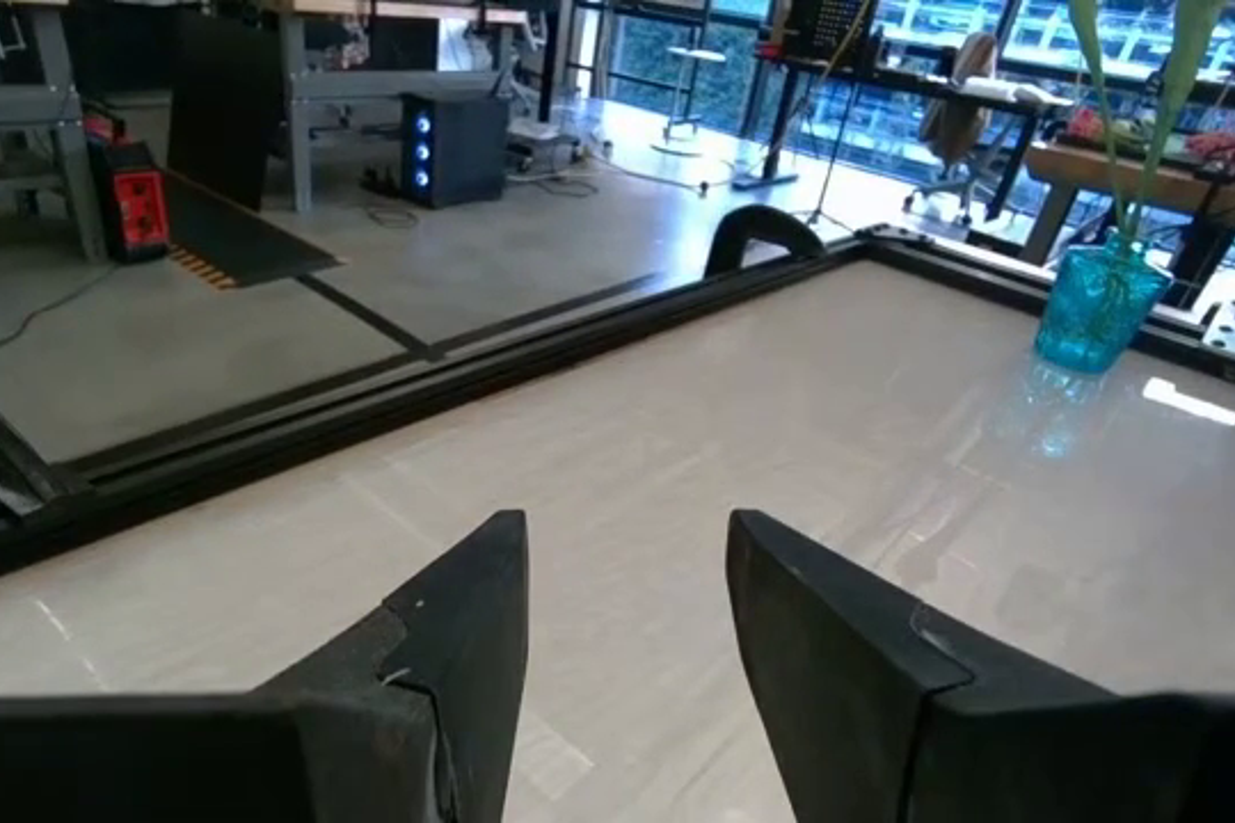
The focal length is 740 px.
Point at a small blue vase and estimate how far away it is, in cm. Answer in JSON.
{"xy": [1110, 286], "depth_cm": 52.0}
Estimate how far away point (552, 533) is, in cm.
31.7
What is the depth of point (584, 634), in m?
0.27
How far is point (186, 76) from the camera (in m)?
3.39
